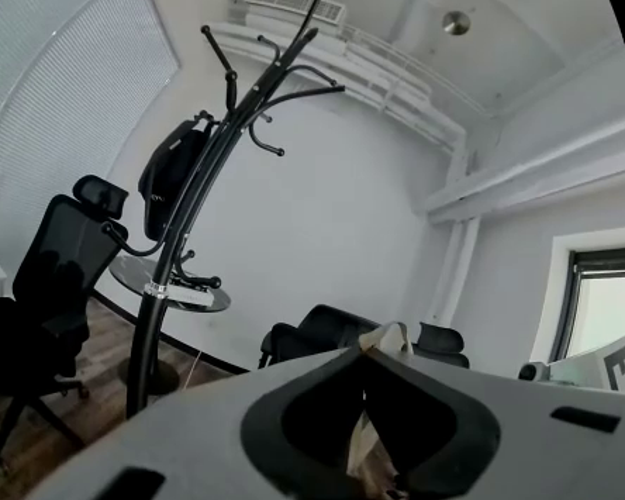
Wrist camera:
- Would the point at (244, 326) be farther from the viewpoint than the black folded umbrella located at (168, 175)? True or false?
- true
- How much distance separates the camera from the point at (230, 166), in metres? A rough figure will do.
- 1.86m
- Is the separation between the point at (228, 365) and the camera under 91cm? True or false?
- false
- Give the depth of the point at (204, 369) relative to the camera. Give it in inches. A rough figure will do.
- 64in
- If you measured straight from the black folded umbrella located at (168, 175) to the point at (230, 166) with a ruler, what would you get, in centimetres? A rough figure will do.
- 156cm
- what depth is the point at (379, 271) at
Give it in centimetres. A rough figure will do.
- 181cm
